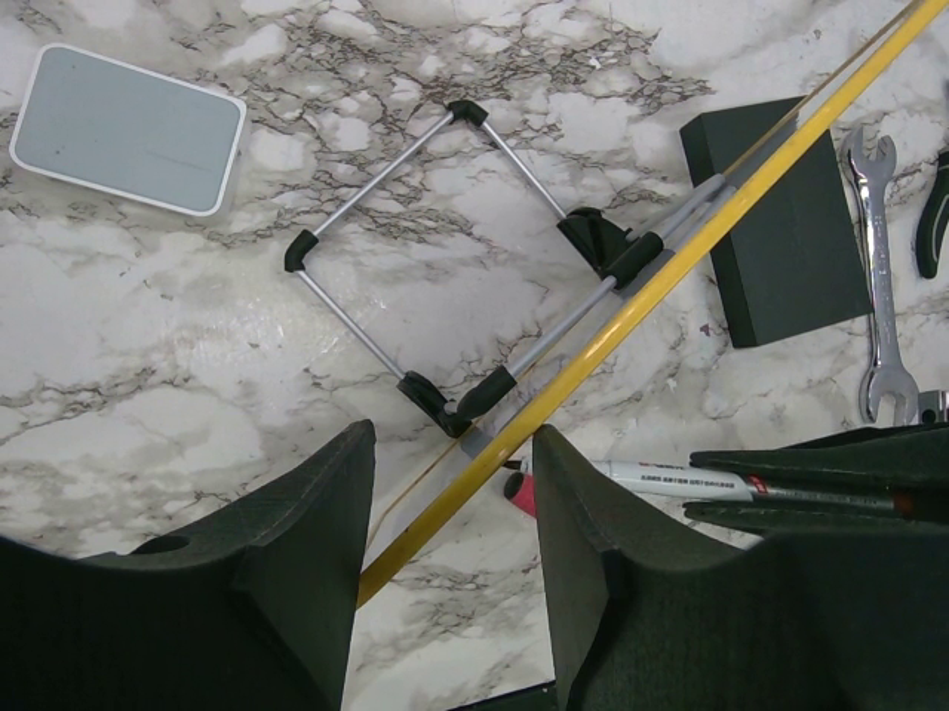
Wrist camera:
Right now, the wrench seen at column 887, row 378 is 42.0 cm from the gripper tips.
